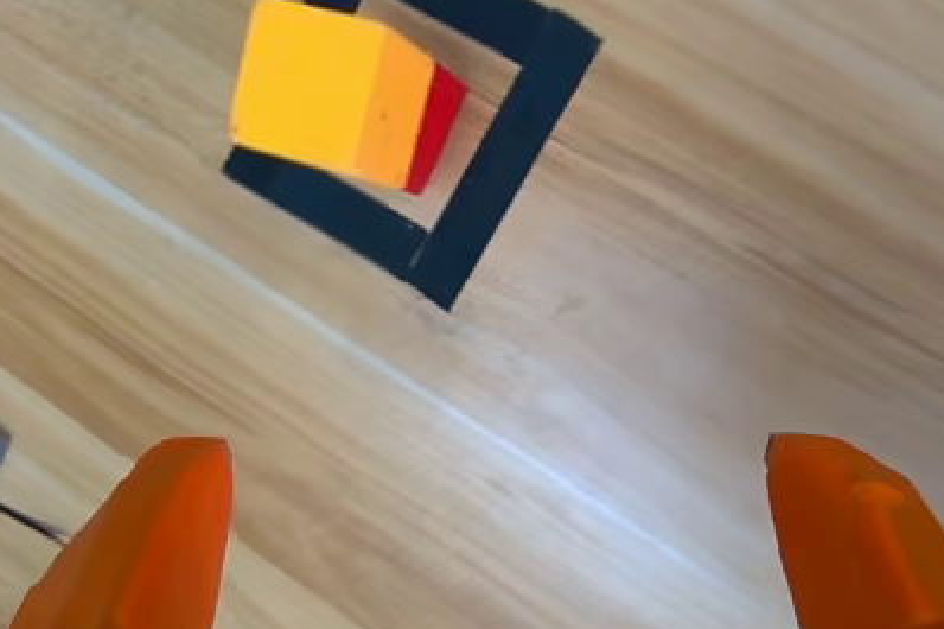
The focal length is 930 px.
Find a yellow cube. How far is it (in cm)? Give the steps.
Pixel: (330, 98)
Endpoints: (239, 67), (423, 113)
Span in the image = sqrt((423 - 239)^2 + (113 - 67)^2) = 190 px
True span ≈ 5.3 cm
Depth = focal length * true span / span in the image = 930 * 5.3 / 190 = 25.9 cm
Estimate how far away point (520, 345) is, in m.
0.32
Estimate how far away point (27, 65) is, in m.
0.36
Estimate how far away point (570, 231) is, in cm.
30.8
